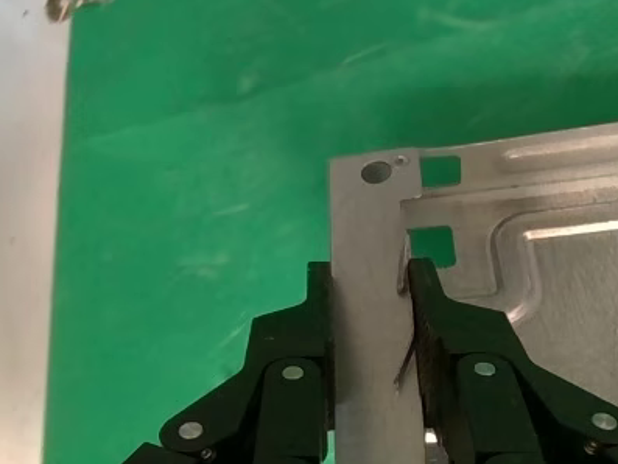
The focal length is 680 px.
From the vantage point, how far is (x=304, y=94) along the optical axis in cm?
24.4

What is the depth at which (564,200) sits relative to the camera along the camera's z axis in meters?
0.18

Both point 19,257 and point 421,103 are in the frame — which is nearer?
point 421,103

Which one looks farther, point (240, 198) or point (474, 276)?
point (240, 198)

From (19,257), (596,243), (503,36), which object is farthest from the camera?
(19,257)

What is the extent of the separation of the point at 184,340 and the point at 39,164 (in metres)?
0.27

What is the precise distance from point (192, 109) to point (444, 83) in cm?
9.7

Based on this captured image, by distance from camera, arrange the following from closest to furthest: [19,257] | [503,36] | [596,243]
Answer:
[596,243]
[503,36]
[19,257]

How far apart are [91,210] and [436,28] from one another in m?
0.14

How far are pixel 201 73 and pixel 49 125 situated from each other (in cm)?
23.0

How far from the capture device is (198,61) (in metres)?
0.27

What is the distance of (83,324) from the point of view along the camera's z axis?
0.808ft

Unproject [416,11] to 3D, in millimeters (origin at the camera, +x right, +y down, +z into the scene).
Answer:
(37, -76, 237)

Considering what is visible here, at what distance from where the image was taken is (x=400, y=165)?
0.568 feet

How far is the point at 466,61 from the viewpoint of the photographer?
223 millimetres

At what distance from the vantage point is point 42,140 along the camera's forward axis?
1.486 ft

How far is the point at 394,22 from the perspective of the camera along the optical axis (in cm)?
24.0

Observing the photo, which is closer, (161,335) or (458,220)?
(458,220)

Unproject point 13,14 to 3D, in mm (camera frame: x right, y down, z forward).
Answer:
(-217, -159, 510)

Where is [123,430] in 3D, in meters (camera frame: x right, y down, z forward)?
(-0.062, 0.066, 0.224)

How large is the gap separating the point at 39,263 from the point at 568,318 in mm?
340

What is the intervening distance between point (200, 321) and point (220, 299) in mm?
10

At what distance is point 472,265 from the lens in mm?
181
